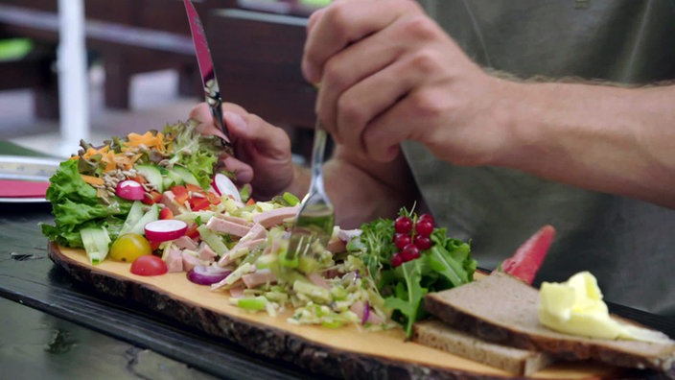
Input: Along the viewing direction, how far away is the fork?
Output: 103.2 cm
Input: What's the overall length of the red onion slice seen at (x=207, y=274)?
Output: 3.5 cm
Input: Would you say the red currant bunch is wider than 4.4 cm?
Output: no
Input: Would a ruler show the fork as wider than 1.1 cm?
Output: yes
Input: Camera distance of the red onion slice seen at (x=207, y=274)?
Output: 108.5 cm
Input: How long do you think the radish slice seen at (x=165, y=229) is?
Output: 3.5 cm
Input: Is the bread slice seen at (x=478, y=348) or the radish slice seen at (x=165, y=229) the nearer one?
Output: the bread slice
